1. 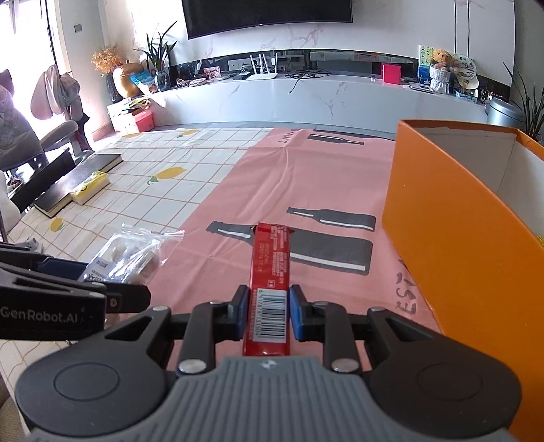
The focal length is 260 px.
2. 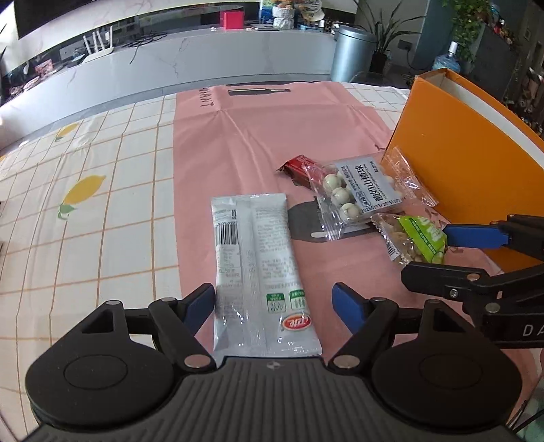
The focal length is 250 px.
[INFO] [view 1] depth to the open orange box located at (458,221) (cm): 14
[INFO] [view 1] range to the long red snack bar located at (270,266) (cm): 15
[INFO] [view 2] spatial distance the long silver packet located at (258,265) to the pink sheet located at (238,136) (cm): 17
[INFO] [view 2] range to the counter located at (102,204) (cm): 20
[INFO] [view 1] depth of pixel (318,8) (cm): 120
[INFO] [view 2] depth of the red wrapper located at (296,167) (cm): 23
